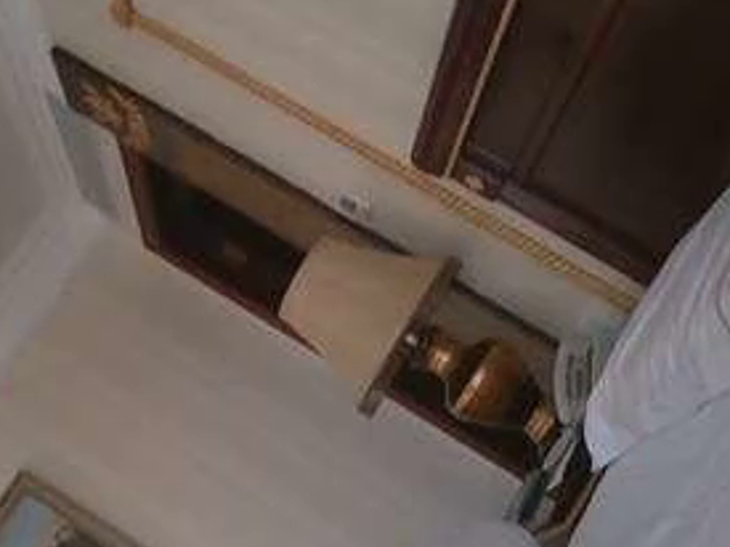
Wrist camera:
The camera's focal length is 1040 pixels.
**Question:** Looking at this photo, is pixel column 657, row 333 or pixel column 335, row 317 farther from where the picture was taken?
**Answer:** Pixel column 335, row 317

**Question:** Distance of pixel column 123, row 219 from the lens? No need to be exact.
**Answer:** 3.8m

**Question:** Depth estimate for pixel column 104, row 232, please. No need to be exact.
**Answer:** 3.9m

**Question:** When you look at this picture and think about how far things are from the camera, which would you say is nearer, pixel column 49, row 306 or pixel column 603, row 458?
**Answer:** Pixel column 603, row 458

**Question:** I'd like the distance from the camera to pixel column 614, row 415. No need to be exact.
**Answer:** 1.7m

